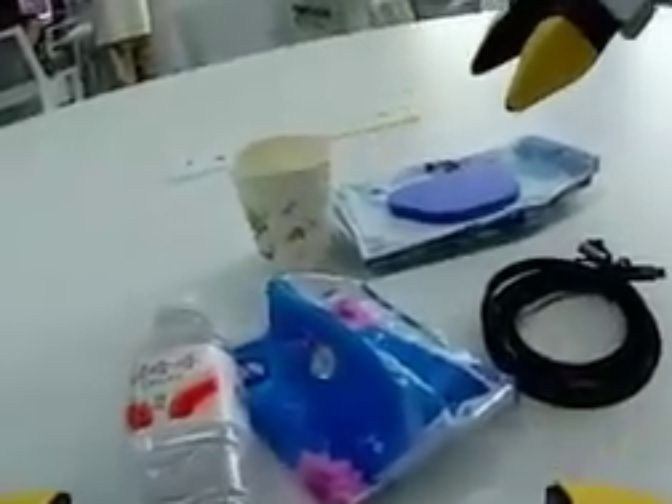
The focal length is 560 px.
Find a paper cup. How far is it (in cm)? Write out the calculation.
Pixel: (281, 174)
Endpoints: (242, 204), (330, 201)
Size in pixels = √((330 − 242)² + (204 − 201)²) = 88 px
True size ≈ 5.6 cm
Depth = focal length × true size / size in pixels = 560 × 5.6 / 88 = 35.6 cm
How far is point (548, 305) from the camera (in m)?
0.313
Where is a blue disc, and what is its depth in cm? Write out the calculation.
Pixel: (454, 193)
Endpoints: (387, 198), (517, 186)
Size in pixels = √((517 − 387)² + (198 − 186)²) = 131 px
True size ≈ 10.3 cm
Depth = focal length × true size / size in pixels = 560 × 10.3 / 131 = 44.0 cm
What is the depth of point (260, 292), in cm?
37.7
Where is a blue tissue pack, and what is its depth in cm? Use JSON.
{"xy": [358, 393], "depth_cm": 25.8}
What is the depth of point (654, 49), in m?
0.804
